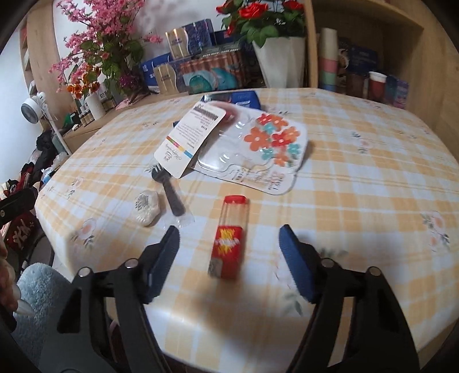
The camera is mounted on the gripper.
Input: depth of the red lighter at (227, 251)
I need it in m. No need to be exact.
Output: 0.14 metres
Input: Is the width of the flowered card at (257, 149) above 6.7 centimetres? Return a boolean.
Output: True
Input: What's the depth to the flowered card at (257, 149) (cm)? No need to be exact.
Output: 21 centimetres
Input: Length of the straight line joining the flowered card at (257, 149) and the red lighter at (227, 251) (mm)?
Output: 129 millimetres
